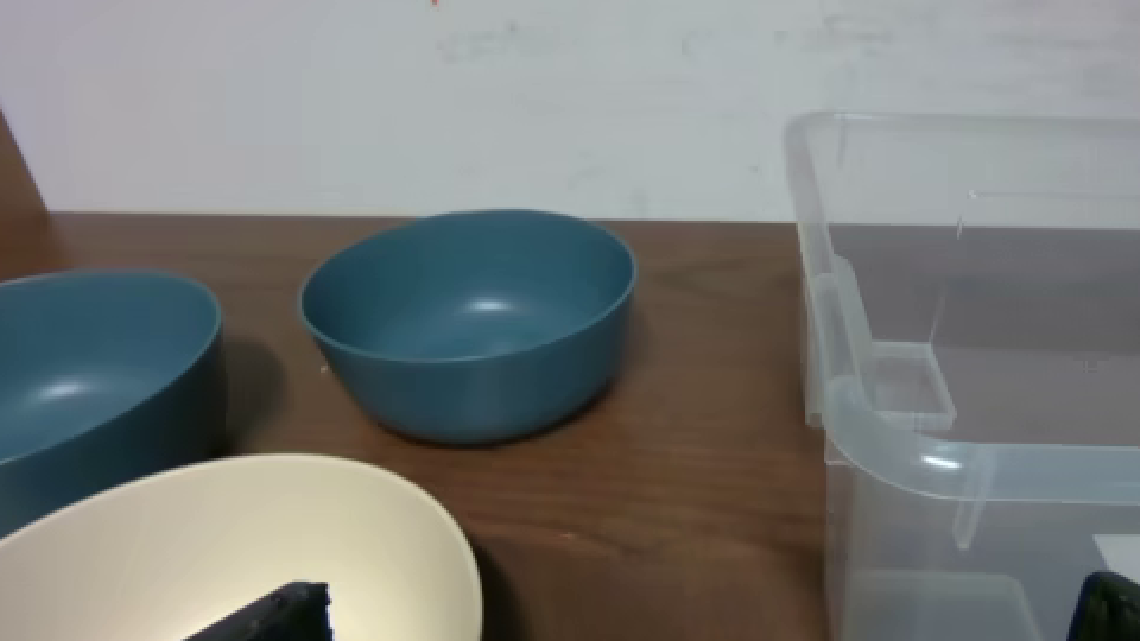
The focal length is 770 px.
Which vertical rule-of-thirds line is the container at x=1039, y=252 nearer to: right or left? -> right
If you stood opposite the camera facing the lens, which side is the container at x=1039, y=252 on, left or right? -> left
